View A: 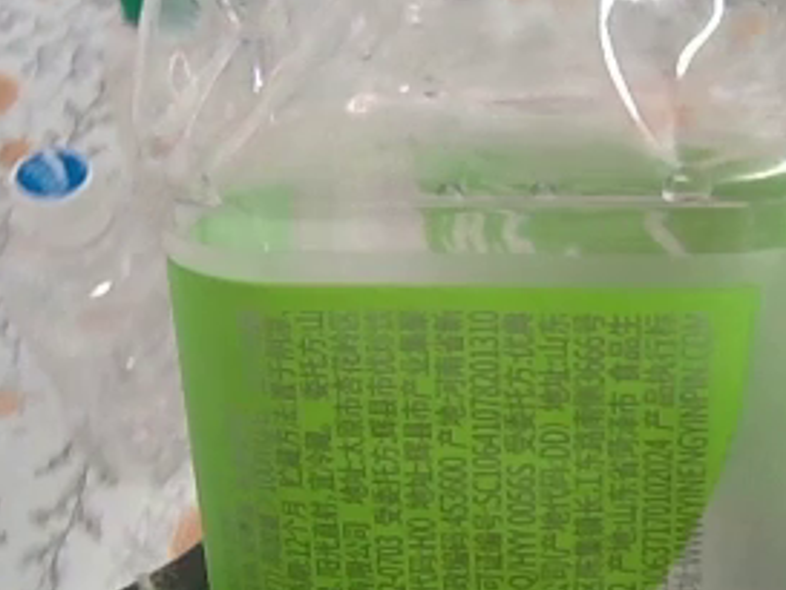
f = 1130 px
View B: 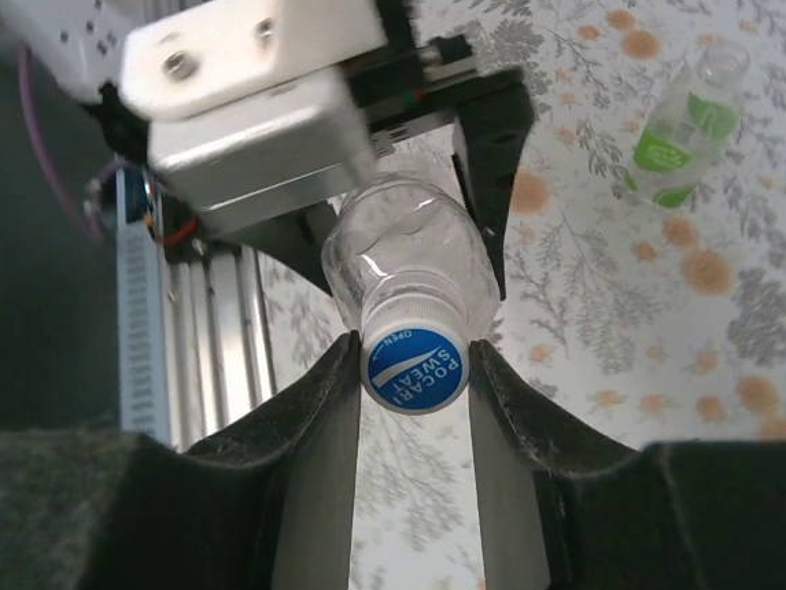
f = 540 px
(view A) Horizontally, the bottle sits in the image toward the right.
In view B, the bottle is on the right.
